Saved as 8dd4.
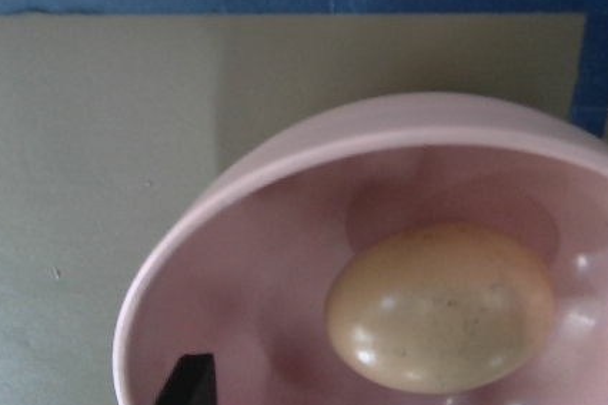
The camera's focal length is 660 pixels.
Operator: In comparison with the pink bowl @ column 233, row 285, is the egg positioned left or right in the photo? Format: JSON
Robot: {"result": "right"}
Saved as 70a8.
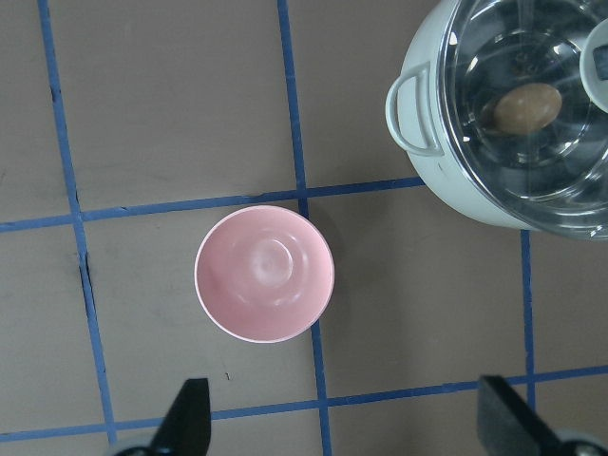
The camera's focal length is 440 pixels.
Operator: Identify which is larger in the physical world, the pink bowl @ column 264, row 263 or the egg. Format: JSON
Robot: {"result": "pink bowl"}
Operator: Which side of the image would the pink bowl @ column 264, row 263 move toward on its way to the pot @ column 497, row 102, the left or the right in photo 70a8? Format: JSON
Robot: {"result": "right"}
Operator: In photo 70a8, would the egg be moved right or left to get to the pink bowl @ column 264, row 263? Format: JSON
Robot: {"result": "left"}
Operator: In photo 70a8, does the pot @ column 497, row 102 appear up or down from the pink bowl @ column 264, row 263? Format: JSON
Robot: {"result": "up"}
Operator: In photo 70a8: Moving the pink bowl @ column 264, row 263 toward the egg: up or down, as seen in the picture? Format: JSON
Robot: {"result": "up"}
